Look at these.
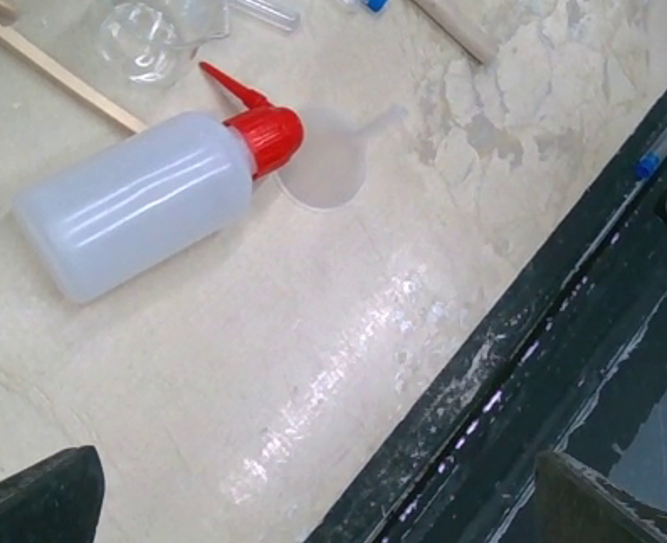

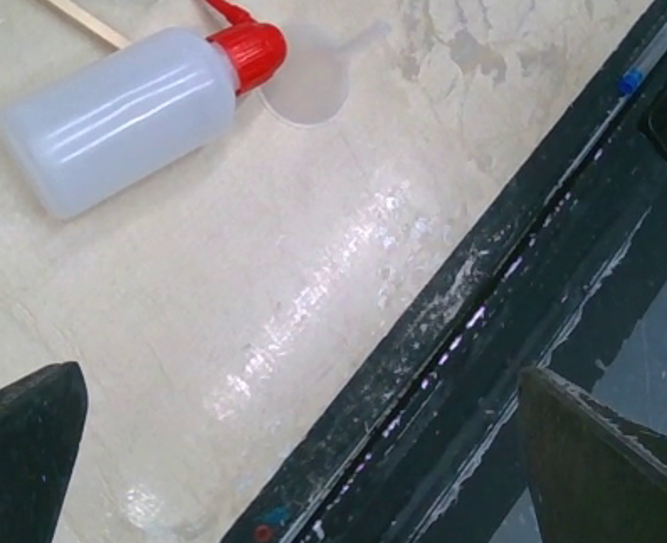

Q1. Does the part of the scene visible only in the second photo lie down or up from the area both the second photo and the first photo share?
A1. down

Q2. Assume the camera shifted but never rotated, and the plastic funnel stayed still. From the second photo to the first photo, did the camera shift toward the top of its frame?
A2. yes

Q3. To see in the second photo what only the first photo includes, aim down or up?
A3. up

